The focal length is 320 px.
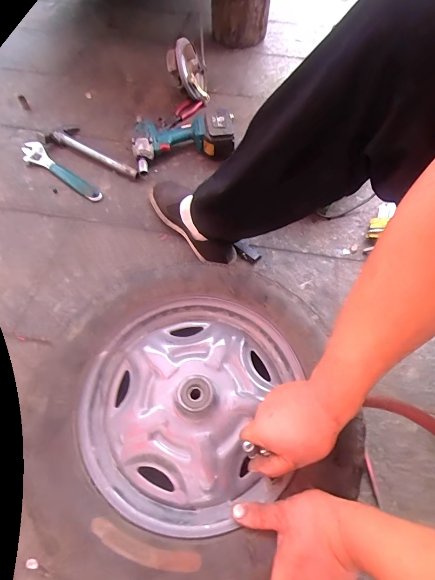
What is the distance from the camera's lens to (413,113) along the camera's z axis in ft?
0.925

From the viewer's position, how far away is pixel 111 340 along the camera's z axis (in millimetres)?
505

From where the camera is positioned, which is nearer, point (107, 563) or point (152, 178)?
point (107, 563)

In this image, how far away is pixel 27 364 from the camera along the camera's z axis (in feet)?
1.903

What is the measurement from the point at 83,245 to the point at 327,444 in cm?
62.3

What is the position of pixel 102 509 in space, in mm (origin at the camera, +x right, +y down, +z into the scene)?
(-139, 265, 385)

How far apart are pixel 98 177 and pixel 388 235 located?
764 mm

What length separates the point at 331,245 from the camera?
72.8cm

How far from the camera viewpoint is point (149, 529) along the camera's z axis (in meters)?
0.377

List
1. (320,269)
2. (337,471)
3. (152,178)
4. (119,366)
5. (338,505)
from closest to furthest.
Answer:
(338,505) → (337,471) → (119,366) → (320,269) → (152,178)

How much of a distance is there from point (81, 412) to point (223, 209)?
37.3cm

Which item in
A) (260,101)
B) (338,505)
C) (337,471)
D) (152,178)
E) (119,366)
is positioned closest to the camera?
(338,505)

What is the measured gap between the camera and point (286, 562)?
32.9 centimetres

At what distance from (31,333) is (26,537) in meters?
0.317

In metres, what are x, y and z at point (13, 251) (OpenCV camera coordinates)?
(-0.450, -0.085, 0.707)

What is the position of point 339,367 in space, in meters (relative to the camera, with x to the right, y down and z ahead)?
(0.125, 0.080, 0.328)

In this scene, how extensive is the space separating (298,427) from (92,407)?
29.3 centimetres

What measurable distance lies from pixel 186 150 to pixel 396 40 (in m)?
0.678

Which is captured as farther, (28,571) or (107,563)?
(28,571)

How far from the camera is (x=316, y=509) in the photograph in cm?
34.8

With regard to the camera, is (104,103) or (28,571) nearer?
(28,571)

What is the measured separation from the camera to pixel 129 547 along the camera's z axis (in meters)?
0.362

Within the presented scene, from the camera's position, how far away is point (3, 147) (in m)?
0.884
